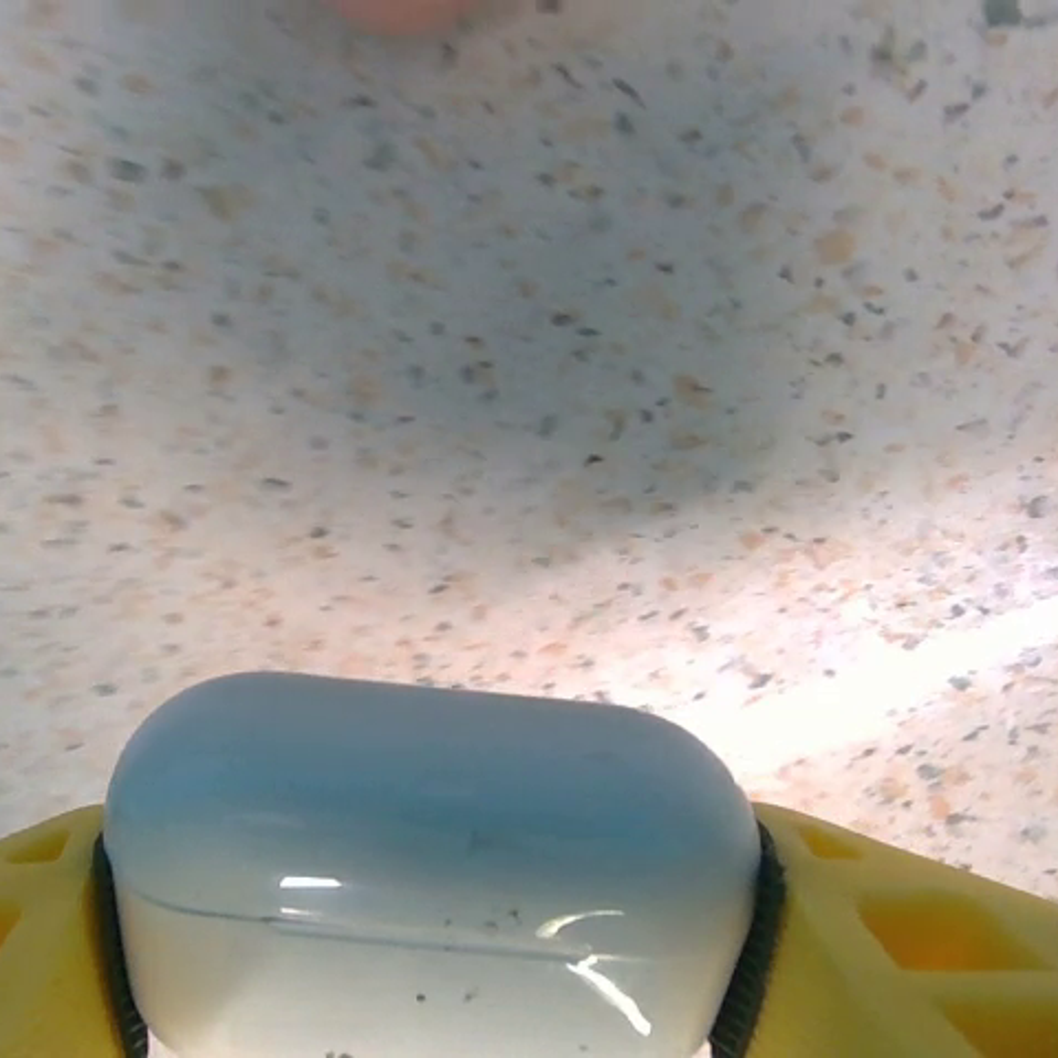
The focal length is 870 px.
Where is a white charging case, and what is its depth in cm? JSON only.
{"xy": [364, 869], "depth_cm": 6.9}
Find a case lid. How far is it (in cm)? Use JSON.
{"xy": [316, 805], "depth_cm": 7.1}
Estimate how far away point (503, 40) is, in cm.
10.6
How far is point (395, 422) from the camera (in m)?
0.13
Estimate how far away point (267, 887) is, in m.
0.07
